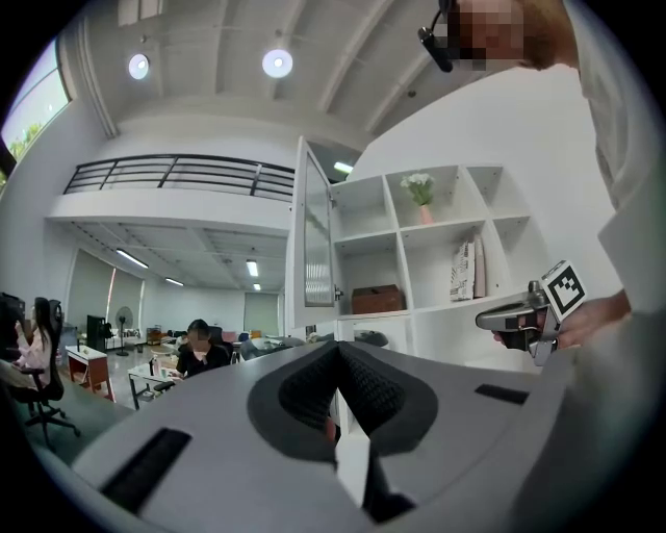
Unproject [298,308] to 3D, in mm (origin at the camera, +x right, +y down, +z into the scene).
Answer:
(-79, 97, 327)

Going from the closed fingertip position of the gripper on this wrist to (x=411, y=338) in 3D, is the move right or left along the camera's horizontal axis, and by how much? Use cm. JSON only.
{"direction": "right", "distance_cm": 27.3}

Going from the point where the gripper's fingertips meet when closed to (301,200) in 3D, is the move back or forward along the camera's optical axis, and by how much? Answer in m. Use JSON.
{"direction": "forward", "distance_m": 0.310}

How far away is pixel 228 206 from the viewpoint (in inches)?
69.24

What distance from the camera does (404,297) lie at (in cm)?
57.8

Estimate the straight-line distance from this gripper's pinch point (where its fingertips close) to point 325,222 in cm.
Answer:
53.1

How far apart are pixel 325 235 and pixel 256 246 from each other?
108.58 inches

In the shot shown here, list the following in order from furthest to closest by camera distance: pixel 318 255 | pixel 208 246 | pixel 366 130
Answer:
pixel 366 130 > pixel 208 246 > pixel 318 255

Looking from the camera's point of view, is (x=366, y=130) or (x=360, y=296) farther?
(x=366, y=130)

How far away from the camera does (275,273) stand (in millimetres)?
4179

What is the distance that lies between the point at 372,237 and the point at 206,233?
2.880m

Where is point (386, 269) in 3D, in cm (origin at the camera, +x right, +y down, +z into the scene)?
(26.4, 2.8, 77.6)

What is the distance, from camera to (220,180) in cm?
196.2

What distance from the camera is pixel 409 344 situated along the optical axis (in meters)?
0.562

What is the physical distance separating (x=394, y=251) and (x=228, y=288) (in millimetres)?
6403

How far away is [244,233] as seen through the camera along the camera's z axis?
242.2cm

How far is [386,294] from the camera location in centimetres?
58.4

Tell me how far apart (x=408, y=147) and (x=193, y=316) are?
23.609 feet

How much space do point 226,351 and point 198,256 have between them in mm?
2779

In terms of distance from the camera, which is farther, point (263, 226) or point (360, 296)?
point (263, 226)

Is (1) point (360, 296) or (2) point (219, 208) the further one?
(2) point (219, 208)

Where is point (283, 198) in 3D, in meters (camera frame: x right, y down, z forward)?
(-0.832, -1.067, 2.385)

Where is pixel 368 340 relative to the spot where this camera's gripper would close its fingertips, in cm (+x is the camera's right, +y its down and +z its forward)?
(28.7, 61.4, 114.7)

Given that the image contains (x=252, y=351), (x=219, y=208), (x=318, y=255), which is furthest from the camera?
(x=219, y=208)

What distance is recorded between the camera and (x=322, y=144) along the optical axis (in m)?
3.194

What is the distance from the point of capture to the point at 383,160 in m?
1.782

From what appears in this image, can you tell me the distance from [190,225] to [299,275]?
2.309 m
